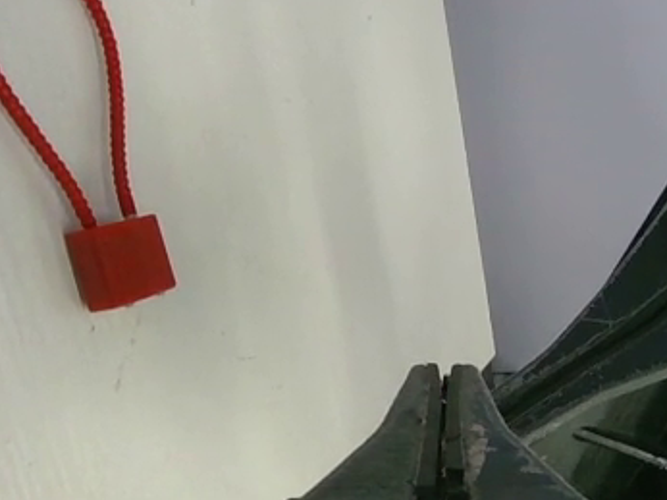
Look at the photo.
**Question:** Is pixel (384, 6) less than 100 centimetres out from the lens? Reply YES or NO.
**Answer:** YES

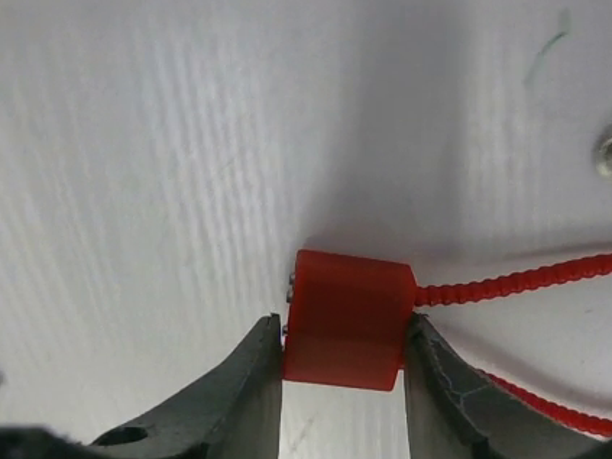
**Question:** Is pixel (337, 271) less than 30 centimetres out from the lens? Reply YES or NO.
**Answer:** YES

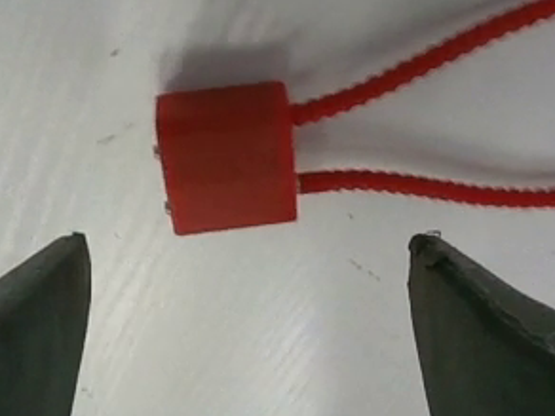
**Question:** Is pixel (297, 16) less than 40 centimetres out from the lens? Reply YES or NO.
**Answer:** YES

